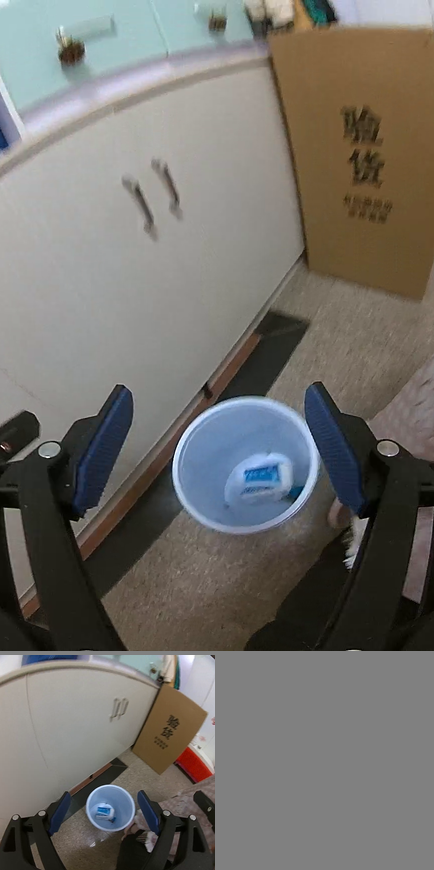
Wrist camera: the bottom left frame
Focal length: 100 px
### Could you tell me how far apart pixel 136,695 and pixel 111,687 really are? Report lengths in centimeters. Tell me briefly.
Taking depth into account, pixel 136,695 and pixel 111,687 are 24cm apart.

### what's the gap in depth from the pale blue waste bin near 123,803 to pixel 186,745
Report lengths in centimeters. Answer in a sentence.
How much farther pixel 186,745 is than the pale blue waste bin near 123,803 from the camera: 12cm.

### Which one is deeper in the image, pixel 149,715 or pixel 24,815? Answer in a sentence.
Between pixel 24,815 and pixel 149,715, the greater distance from the camera belongs to pixel 149,715.

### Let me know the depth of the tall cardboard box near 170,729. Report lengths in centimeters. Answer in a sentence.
Measured from the camera, the tall cardboard box near 170,729 is 72cm away.

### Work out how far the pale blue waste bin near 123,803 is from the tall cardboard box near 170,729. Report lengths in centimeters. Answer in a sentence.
The actual distance between the pale blue waste bin near 123,803 and the tall cardboard box near 170,729 is close to 71cm.

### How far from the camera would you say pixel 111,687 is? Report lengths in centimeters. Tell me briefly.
Pixel 111,687 has a depth from the camera of 32cm.

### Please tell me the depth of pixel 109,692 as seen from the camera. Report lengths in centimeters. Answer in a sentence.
From where the picture was taken, pixel 109,692 is about 33cm away.

